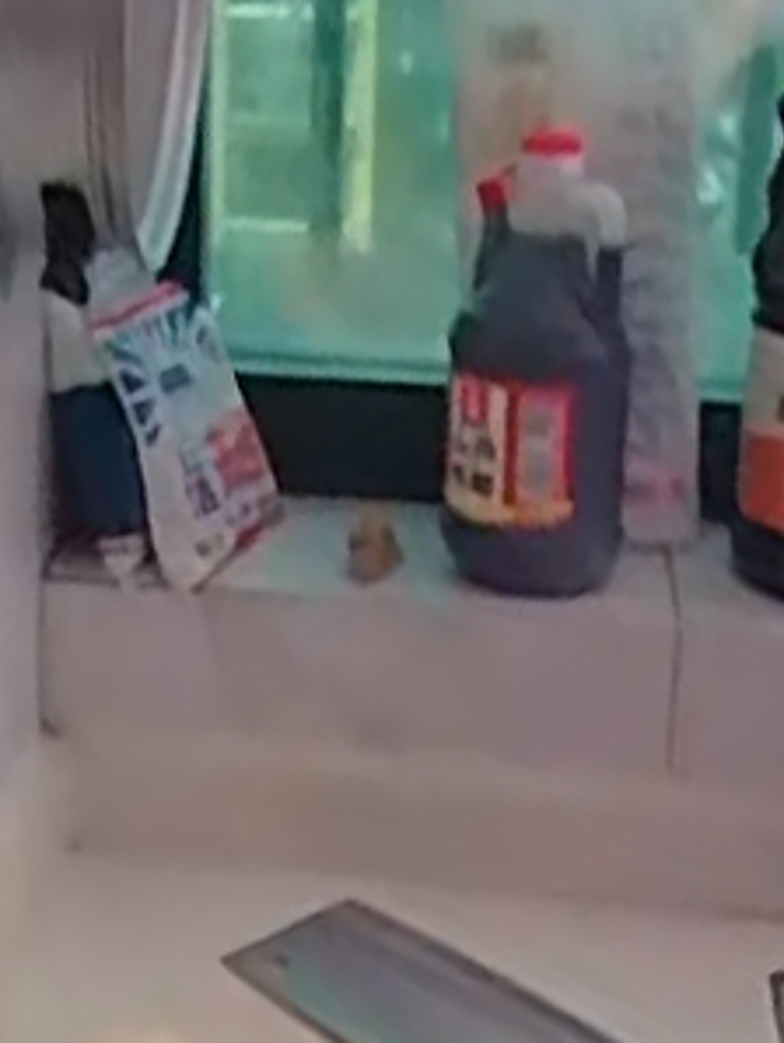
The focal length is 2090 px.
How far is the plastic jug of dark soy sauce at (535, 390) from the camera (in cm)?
98.2
